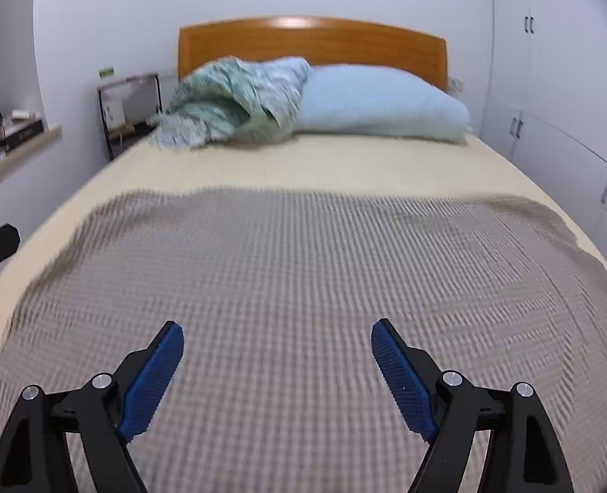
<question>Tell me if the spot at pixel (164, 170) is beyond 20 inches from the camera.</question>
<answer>Yes</answer>
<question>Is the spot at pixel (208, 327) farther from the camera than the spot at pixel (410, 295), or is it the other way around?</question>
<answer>The spot at pixel (410, 295)</answer>
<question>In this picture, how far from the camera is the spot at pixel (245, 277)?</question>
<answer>Around 16.4 inches</answer>
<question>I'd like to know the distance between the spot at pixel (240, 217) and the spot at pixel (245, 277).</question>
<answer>Around 6.9 inches</answer>
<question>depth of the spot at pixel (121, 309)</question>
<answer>Around 13.4 inches</answer>
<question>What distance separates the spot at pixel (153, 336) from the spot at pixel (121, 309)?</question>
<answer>Around 3.2 inches</answer>
